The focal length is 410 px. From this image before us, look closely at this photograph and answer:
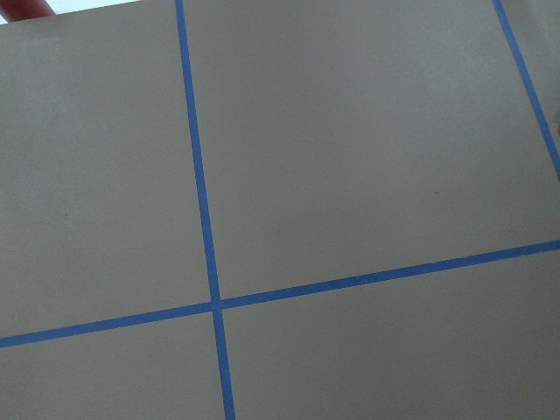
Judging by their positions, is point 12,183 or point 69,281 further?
point 12,183

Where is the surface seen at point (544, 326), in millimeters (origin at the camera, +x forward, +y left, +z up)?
(416, -271, -118)

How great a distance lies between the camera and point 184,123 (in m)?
0.481

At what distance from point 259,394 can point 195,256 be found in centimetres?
15.5

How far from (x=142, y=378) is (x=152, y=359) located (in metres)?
0.021

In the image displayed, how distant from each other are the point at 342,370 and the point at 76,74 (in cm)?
46.4

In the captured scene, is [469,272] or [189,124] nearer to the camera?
[469,272]

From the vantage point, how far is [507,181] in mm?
455

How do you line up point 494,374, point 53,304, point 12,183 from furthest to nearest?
point 12,183
point 53,304
point 494,374

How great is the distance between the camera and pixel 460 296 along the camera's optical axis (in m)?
0.425

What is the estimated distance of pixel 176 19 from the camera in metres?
0.517

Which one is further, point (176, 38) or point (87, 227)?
point (176, 38)

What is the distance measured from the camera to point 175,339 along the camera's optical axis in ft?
1.383

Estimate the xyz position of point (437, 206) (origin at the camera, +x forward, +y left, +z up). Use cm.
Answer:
(45.0, -17.4, 0.6)

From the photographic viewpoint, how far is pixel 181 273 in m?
0.438

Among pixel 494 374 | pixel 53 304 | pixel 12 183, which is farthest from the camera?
pixel 12 183

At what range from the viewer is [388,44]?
1.647 feet

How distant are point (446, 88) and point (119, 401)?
499mm

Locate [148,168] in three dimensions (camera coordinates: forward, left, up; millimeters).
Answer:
(468, 152, 51)

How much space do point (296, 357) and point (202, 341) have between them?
9.8 cm

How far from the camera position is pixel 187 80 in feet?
1.626

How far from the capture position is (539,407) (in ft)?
1.303

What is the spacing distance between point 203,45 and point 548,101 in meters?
0.420
